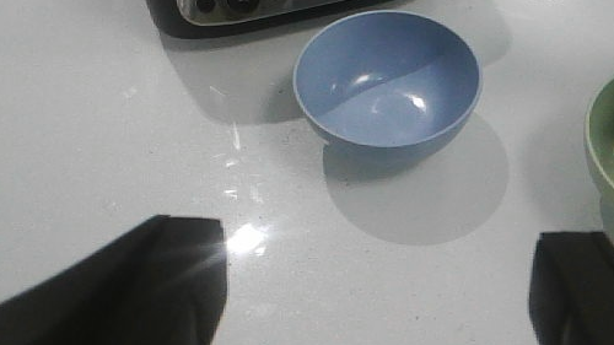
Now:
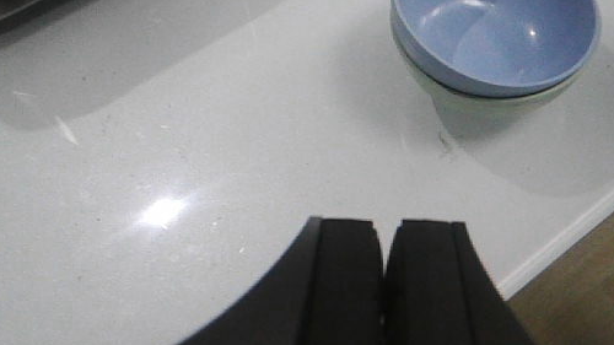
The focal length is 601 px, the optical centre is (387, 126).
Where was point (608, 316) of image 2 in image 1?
out of view
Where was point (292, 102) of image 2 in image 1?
[459, 166]
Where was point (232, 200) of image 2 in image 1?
[382, 239]
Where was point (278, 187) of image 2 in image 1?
[428, 241]
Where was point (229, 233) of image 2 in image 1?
[372, 269]
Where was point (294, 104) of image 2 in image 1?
[460, 169]
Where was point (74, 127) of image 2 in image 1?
[261, 131]
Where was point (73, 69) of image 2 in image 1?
[273, 82]
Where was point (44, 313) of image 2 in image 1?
hidden
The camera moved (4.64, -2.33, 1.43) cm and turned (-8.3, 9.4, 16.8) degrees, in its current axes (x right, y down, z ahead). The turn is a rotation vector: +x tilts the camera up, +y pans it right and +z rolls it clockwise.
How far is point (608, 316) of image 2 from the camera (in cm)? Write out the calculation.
Match in image 1: out of view, so can't triangulate
Depth by eye ~ 109.1 cm
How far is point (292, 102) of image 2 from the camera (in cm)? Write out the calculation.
Match in image 1: (459, 166)
Lens distortion: small
Without the rotation = (459, 166) rotated by (8.3, -9.4, -16.8) degrees = (357, 72)
Parallax in x = 357 - 292 = 65 px
Pixels from centre = 357 - 387 = -30 px
Depth = (focal length * move right - pixels from centre * move ahead) / parallax = (601 * 4.64 - (-30) * 1.43) / 65 = (2788.64 - (-42.9)) / 65 = 2831.54 / 65 = 43.6 cm
